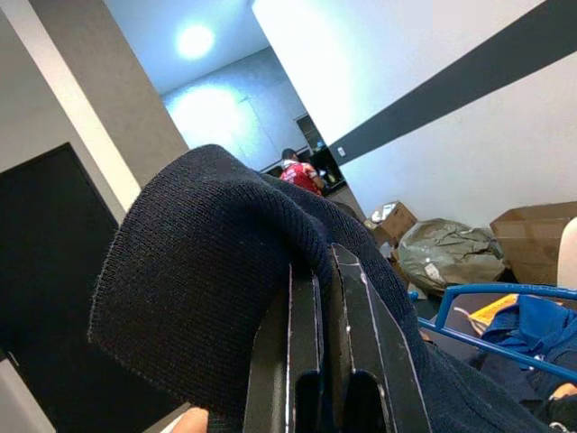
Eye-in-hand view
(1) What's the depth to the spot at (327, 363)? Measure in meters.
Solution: Maybe 0.074m.
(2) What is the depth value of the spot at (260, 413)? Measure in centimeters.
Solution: About 6.3cm.
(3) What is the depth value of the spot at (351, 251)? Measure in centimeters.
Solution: Approximately 12.2cm.
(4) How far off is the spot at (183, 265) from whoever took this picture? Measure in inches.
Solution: Its depth is about 3.5in.
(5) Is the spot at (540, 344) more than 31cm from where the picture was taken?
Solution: Yes
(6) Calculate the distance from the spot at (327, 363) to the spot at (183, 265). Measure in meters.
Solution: Around 0.041m, point to point.
